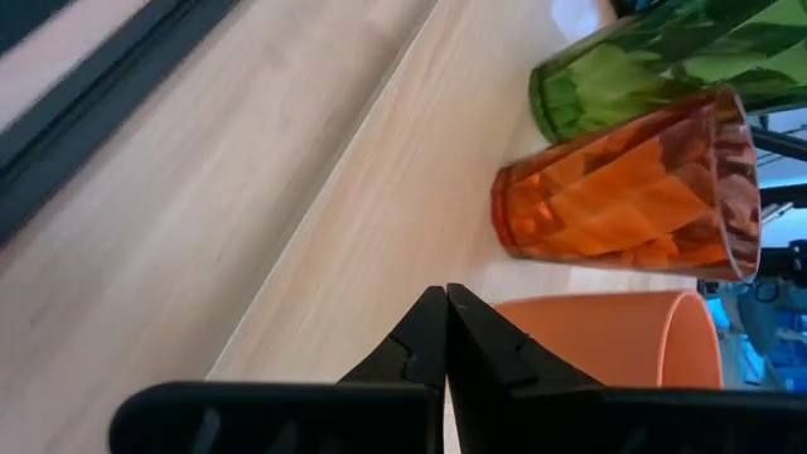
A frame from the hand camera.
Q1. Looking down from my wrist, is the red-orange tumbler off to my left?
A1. no

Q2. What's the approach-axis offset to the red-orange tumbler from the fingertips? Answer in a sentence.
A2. In the pointing direction, the distance still to close between the jaws and the red-orange tumbler is 0.083 m.

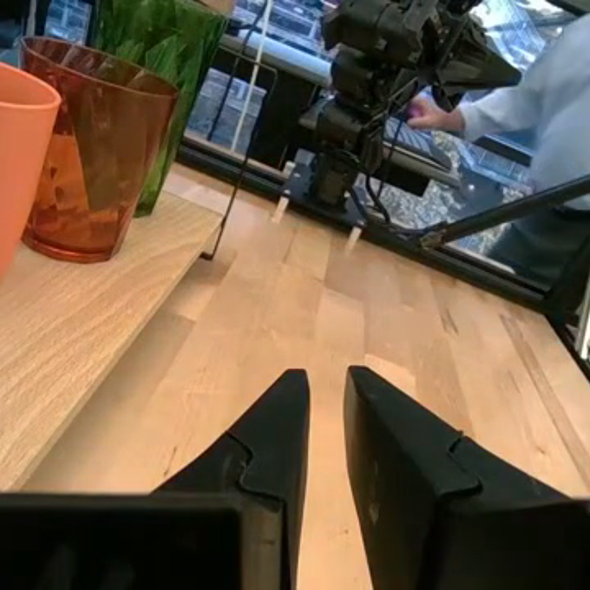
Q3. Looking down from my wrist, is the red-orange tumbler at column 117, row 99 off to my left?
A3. yes

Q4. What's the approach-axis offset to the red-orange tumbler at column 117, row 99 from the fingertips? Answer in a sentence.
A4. In the pointing direction, the distance still to close between the jaws and the red-orange tumbler at column 117, row 99 is 0.205 m.

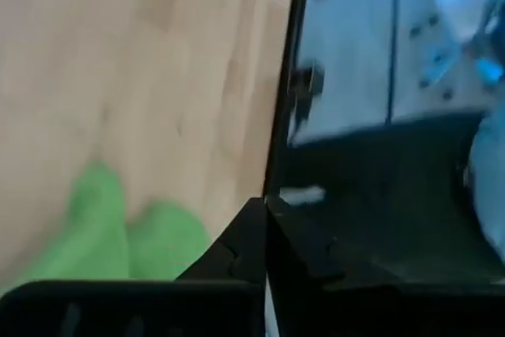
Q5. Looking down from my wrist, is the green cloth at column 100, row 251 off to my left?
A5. yes

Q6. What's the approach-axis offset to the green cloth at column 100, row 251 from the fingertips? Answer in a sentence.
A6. In the pointing direction, the distance still to close between the jaws and the green cloth at column 100, row 251 is 0.170 m.

